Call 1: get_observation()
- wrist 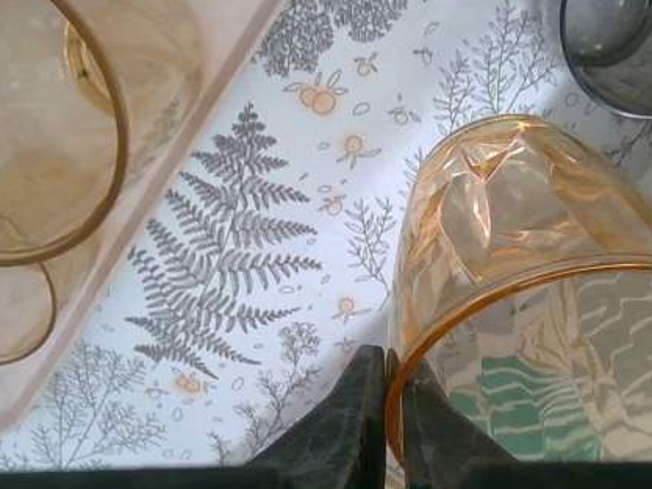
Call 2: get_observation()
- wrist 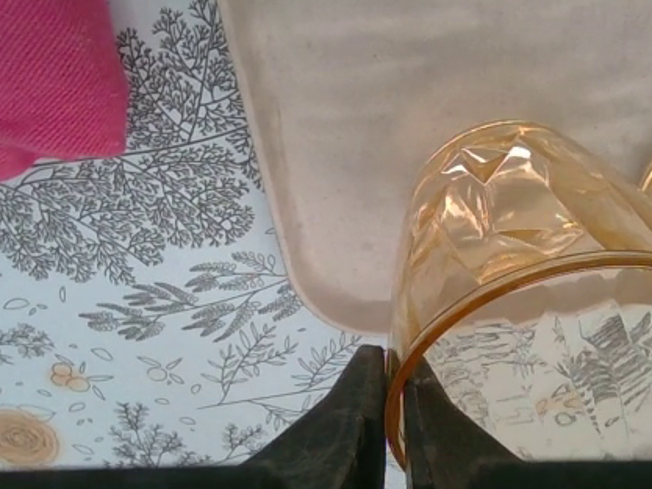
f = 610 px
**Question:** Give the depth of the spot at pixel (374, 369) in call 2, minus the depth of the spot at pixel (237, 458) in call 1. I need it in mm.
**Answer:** -260mm

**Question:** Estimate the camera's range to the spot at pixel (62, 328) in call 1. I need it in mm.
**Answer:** 352mm

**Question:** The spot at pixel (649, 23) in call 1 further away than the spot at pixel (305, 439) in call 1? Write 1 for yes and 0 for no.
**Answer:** 1

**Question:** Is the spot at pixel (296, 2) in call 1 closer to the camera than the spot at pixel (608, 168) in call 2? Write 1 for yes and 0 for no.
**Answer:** 0

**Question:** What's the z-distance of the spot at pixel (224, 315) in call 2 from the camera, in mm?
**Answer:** 256mm

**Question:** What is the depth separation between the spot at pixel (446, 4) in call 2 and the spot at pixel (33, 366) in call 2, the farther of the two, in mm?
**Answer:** 88mm

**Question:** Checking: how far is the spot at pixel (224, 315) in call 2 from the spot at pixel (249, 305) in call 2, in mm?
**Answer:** 12mm

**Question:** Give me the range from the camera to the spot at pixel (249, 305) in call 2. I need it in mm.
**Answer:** 252mm

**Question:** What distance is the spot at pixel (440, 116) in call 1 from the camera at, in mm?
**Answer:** 295mm

